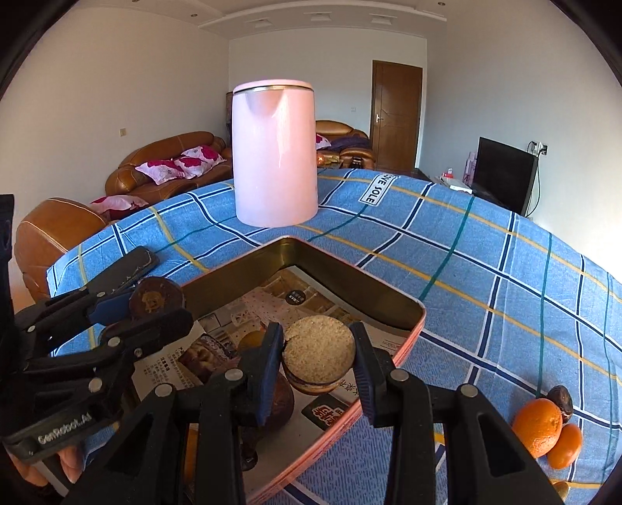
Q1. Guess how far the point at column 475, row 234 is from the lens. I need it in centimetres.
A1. 28.7 cm

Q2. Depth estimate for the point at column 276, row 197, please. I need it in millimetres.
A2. 325 mm

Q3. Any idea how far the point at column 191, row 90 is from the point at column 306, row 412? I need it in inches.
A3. 159.7 in

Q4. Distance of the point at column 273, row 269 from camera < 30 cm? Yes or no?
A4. yes

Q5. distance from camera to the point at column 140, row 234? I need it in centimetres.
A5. 30.1 cm

